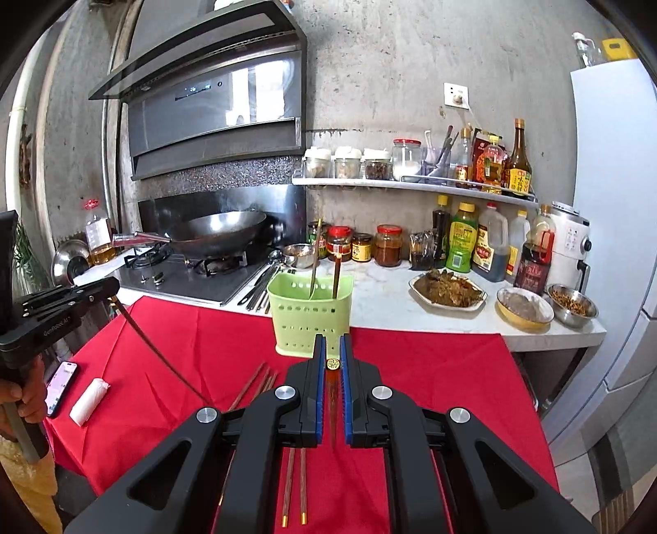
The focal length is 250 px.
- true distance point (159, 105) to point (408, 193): 1117 mm
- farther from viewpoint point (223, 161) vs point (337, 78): point (223, 161)
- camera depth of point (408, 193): 802 mm
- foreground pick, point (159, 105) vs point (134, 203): point (159, 105)
